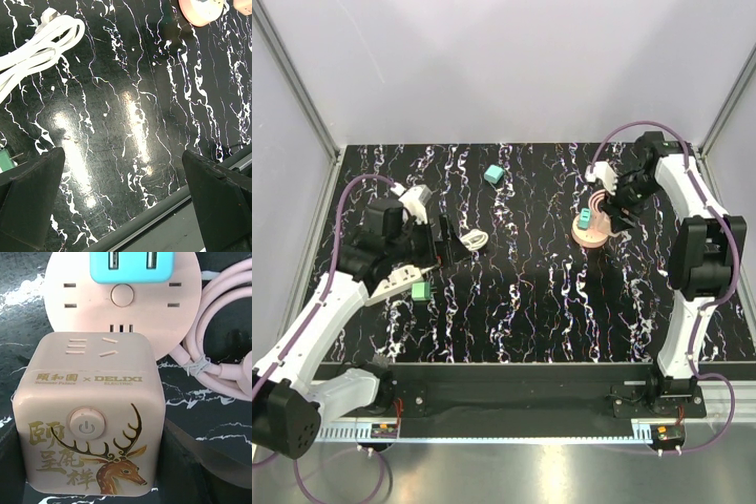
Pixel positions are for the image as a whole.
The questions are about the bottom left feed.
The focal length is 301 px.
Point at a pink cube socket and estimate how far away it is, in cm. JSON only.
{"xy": [89, 417], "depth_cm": 10.6}
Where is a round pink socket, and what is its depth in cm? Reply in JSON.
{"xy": [76, 286], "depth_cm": 19.0}
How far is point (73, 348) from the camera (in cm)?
13.4
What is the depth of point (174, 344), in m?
0.200
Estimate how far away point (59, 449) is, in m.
0.116
